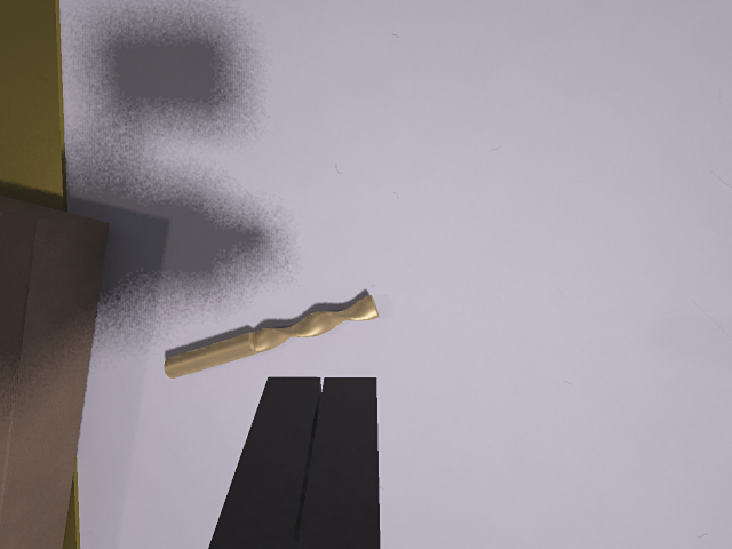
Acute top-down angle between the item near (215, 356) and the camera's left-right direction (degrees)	18
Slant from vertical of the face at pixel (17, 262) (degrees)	90
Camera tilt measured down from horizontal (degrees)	79
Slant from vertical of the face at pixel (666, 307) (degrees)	90
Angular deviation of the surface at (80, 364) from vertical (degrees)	0
